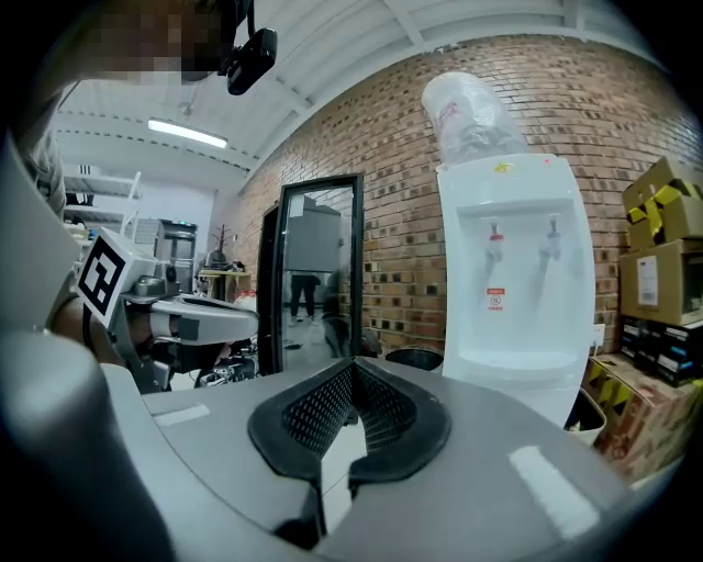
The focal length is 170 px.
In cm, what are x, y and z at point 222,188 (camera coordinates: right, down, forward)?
(-283.7, -193.2, 276.9)

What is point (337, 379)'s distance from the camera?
0.087 m

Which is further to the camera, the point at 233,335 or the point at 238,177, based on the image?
the point at 238,177

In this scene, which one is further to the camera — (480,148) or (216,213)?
(216,213)

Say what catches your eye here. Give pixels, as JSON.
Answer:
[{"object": "upturned bottle", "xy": [471, 111]}, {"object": "dispenser", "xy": [516, 295]}]

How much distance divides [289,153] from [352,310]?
2.117 meters

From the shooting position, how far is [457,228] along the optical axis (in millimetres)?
287

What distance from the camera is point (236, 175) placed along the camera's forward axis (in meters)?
2.821

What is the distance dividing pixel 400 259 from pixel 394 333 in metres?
0.366

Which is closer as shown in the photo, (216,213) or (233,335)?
(233,335)

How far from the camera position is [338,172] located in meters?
1.088

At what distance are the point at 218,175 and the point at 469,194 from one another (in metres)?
4.411

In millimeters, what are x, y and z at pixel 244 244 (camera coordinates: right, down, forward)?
(-1761, -537, 2363)

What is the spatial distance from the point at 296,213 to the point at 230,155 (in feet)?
11.604

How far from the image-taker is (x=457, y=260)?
0.947 ft

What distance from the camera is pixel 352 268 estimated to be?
1.950ft

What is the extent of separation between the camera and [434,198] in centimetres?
69.3

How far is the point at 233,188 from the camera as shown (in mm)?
2877
